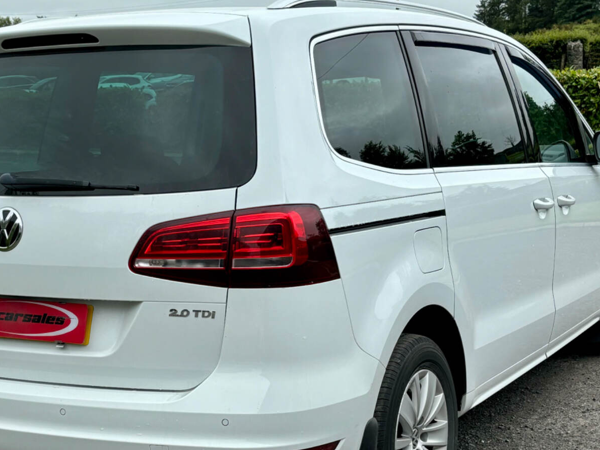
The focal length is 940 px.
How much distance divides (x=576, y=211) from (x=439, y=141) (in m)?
1.48

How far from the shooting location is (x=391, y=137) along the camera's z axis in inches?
132

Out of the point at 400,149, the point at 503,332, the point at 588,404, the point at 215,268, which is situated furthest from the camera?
the point at 588,404

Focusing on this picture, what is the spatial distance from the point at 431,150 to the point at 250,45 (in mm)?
1010

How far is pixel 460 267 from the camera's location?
140 inches

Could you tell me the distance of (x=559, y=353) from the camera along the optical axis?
613 cm

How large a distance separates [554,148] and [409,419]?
208cm

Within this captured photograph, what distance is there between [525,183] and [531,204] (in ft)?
0.33

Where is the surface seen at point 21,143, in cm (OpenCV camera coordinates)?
(-89, -26, 298)

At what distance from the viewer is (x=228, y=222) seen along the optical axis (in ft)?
8.75

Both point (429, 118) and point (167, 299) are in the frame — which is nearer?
point (167, 299)

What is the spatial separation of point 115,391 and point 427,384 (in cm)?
119

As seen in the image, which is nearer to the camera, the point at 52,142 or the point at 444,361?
the point at 52,142

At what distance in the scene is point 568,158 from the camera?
499cm

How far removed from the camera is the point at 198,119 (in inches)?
110

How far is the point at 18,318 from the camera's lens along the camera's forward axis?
2858mm

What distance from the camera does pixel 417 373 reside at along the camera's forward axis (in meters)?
3.29

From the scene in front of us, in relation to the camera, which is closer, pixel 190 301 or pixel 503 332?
pixel 190 301

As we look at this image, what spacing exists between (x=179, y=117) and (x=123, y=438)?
0.96 metres

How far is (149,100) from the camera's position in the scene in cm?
285

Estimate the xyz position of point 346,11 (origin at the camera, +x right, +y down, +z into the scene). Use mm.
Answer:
(163, -751, 3378)

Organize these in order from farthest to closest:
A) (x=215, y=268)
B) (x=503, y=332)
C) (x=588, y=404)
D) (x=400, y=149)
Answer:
(x=588, y=404), (x=503, y=332), (x=400, y=149), (x=215, y=268)

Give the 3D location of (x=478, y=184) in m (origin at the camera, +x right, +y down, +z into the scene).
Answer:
(0.71, -0.16, 3.80)
